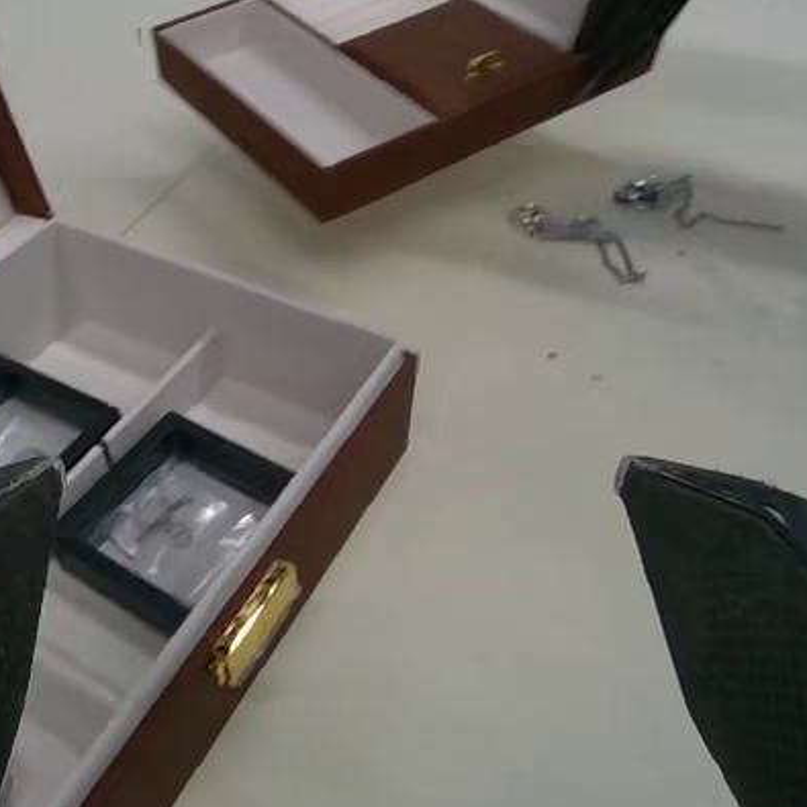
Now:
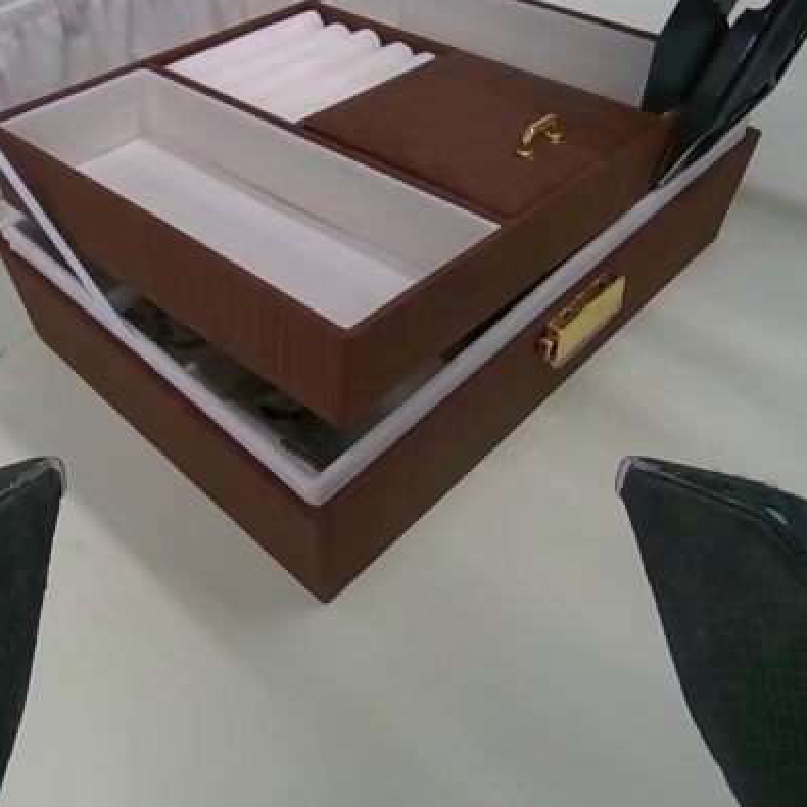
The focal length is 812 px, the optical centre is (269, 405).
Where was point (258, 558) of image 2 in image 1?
out of view
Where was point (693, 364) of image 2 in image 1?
[400, 611]
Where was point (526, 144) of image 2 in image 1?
moved
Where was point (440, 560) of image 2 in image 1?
out of view
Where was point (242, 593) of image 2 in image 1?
out of view
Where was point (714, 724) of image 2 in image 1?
on the gripper
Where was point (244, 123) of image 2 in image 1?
moved
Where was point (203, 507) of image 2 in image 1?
out of view
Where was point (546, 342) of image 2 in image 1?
[220, 668]
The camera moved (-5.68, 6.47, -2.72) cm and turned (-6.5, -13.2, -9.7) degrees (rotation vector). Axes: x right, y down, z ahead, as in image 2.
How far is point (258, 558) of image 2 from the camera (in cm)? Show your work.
Match in image 1: out of view, so can't triangulate
Depth by eye ≈ 26.1 cm
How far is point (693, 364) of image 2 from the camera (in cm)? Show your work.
Match in image 1: (400, 611)
Lens distortion: small
With the camera's turn undone = (400, 611) rotated by (6.5, 13.2, 9.7) degrees = (565, 561)
Parallax in y = 561 − 364 = 197 px
Pixels from centre = 561 − 405 = 156 px
Depth = (focal length × move down − pixels from centre × move ahead) / parallax = (812 × 6.47 − 156 × (-2.72)) / 197 = (5253.64 − (-424.32)) / 197 = 5677.96 / 197 = 28.8 cm
